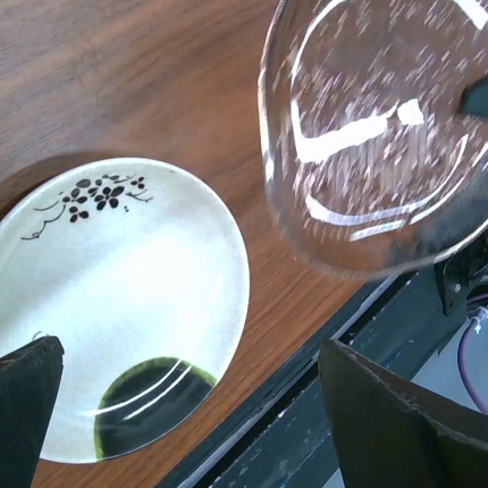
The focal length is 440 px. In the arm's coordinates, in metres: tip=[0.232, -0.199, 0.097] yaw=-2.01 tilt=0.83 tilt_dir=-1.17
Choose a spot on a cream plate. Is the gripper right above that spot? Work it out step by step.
Cream plate: pixel (119, 261)
Going straight down, the gripper lands at: (98, 292)
Gap right in the picture: about 0.012 m
Gap up in the picture: about 0.012 m
Picture right, in the arm's axes = (cos(yaw), sin(yaw)) = (cos(-2.01), sin(-2.01)) = (-0.425, -0.905)
Picture up, in the arm's axes = (-sin(yaw), cos(yaw)) = (0.905, -0.425)
Move = gap right * picture right + gap up * picture up = 0.012 * (-0.425, -0.905) + 0.012 * (0.905, -0.425) = (0.006, -0.016) m
New position = tip + move = (0.232, -0.199) + (0.006, -0.016) = (0.238, -0.215) m
Length of the move = sqrt(0.006^2 + (-0.016)^2) = 0.017 m
Lined up (within 0.02 m)? 0.017 < 0.02, so yes
